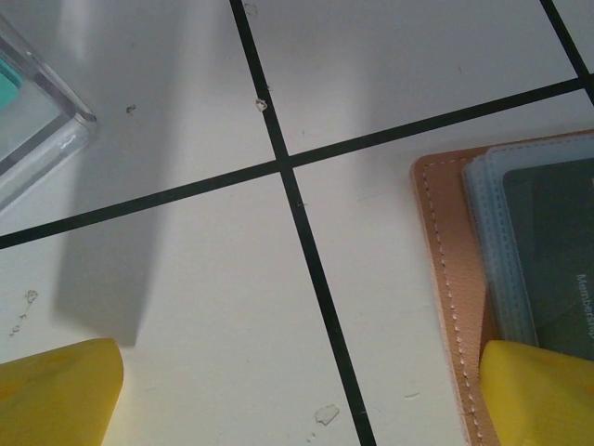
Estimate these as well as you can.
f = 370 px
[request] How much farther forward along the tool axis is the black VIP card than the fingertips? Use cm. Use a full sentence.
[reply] Along the tool axis, the black VIP card sits beyond the tool tip by 2.1 centimetres.
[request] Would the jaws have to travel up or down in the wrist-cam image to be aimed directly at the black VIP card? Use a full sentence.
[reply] To point right at the black VIP card, the image-frame shift for the gripper is up.
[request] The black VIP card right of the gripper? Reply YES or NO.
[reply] YES
